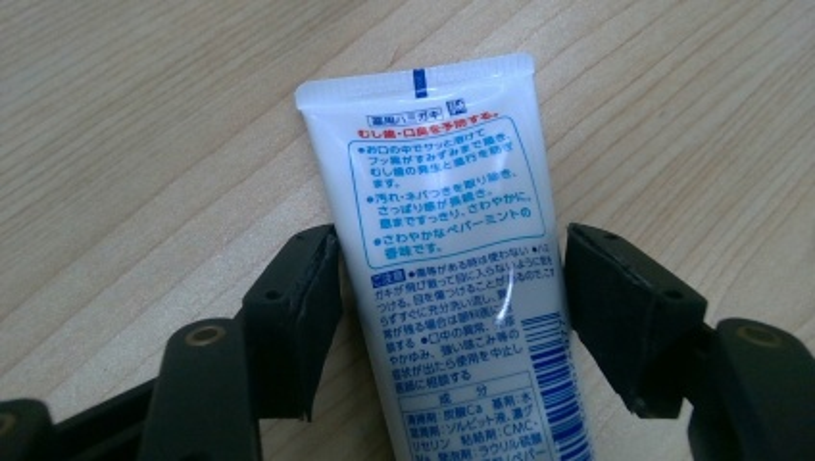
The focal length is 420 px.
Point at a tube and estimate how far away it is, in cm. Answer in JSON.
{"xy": [452, 260], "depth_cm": 8.9}
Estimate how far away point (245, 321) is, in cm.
6.6
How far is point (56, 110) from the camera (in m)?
0.11
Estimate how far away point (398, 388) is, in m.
0.09
